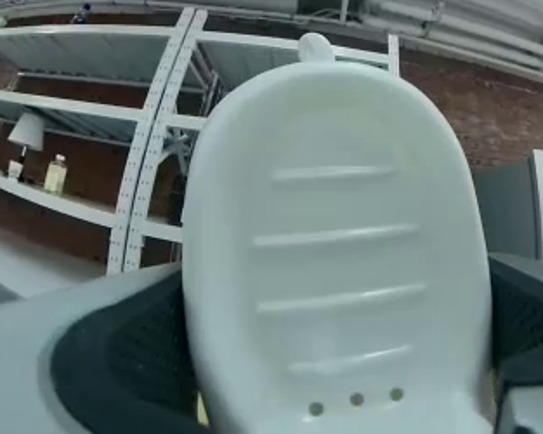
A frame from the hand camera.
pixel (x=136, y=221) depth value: 0.99 m
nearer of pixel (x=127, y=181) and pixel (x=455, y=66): pixel (x=127, y=181)
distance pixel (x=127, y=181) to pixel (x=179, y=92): 0.91 m
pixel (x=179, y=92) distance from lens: 1.60 m
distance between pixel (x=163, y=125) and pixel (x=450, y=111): 1.85 m
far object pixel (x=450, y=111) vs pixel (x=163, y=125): pixel (x=450, y=111)
